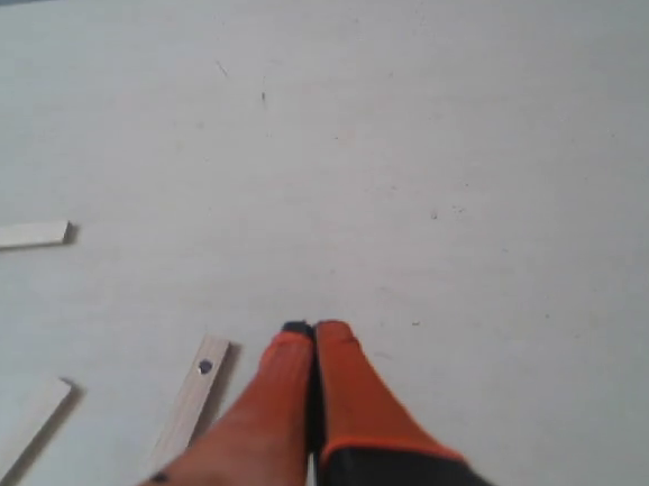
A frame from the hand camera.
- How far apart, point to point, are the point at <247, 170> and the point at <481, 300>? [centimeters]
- around 19.4 cm
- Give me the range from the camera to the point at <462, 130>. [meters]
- around 0.414 m
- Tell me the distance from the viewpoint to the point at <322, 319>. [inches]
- around 13.6 in
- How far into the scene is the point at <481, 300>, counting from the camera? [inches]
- around 13.3 in
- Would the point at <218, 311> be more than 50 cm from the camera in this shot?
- no
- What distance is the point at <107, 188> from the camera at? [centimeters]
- around 42.5 cm
